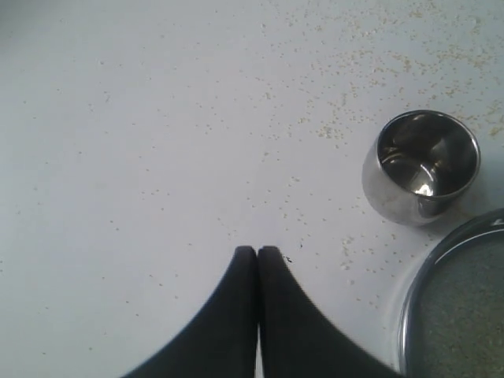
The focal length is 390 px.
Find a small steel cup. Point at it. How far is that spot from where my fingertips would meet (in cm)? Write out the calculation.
Where the fingertips would meet: at (256, 274), depth ≈ 12.0 cm
Small steel cup: at (422, 161), depth ≈ 32.5 cm
Ahead = object depth - fingertip depth = 32.5 - 12.0 = 20.5 cm
Right of the fingertips ≈ 14.1 cm
Down from the fingertips ≈ -4.1 cm
Straight-line distance = √(ahead² + right² + down²) = √(20.5² + 14.1² + (-4.1)²) = 25.2 cm
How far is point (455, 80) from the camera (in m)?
0.373
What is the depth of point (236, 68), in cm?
41.5
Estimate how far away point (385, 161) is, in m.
0.333
